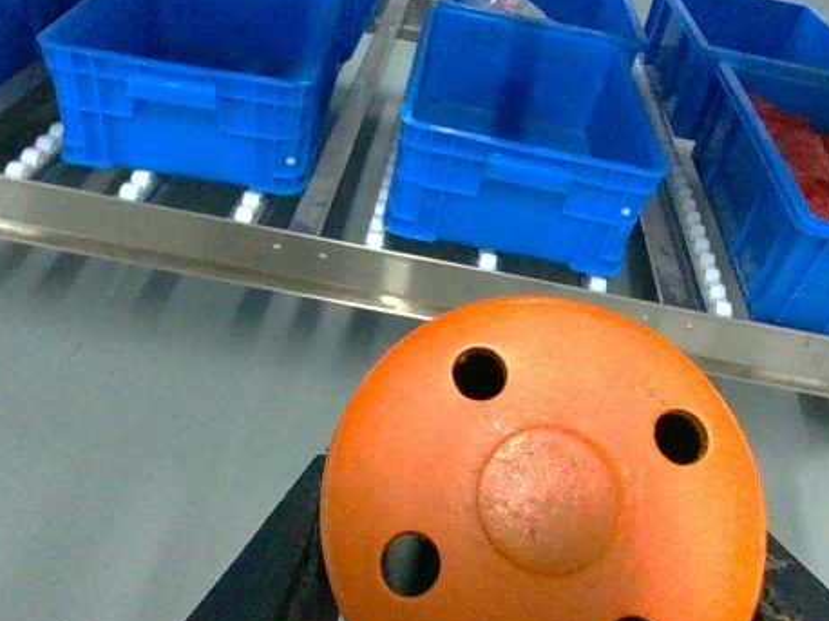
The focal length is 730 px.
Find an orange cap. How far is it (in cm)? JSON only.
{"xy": [545, 496], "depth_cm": 6.9}
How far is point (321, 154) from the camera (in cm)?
106.4
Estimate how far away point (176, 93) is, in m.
0.852
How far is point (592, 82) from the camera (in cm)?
120.6
